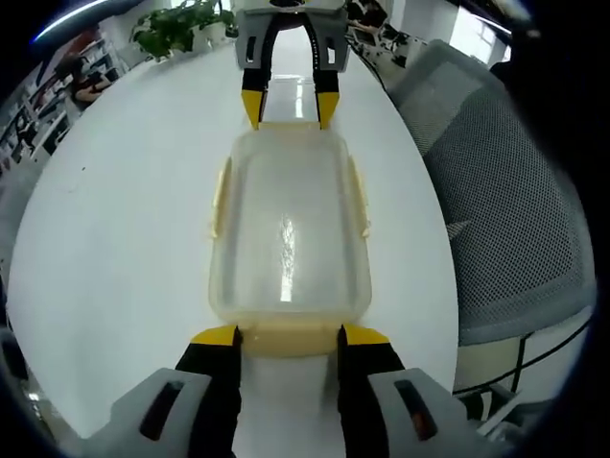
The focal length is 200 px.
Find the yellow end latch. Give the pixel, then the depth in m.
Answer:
(288, 343), 0.114 m

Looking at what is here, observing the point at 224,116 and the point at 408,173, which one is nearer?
the point at 408,173

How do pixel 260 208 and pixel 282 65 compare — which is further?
pixel 282 65

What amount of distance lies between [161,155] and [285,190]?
7.32 inches

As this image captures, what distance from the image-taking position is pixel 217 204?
0.525 feet

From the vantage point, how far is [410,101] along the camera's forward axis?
283 mm

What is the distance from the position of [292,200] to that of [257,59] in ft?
0.457

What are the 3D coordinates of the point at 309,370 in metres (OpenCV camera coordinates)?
(0.004, 0.102, 0.122)

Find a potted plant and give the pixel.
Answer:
(175,27)

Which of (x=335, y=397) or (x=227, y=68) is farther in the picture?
(x=227, y=68)

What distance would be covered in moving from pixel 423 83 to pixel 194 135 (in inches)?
15.11

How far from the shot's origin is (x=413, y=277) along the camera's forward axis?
154mm

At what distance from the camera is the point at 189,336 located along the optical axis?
4.93 inches

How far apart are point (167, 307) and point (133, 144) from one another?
276mm

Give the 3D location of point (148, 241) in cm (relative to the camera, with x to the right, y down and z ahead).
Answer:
(-15.4, 1.2, 15.6)

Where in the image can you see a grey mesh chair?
[507,209]

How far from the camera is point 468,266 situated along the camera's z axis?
6.07 inches

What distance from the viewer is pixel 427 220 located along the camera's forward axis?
0.180 m

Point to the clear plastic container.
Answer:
[289,225]

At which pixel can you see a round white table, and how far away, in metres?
[124, 238], 0.155 metres

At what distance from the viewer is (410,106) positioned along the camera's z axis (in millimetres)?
283

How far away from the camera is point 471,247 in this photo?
157 millimetres
